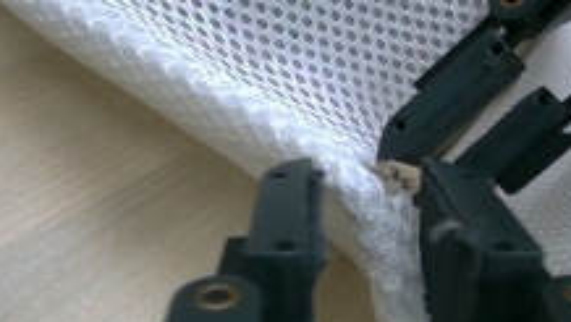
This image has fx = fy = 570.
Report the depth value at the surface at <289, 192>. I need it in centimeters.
8.5 cm
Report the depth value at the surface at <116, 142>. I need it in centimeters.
15.8 cm
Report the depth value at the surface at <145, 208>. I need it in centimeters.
15.1 cm
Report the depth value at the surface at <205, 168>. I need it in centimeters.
16.4 cm
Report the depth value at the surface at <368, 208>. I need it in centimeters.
9.8 cm
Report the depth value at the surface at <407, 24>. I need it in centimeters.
17.7 cm
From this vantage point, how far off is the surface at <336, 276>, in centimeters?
16.1 cm
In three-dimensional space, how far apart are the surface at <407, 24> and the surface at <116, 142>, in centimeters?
9.4 cm
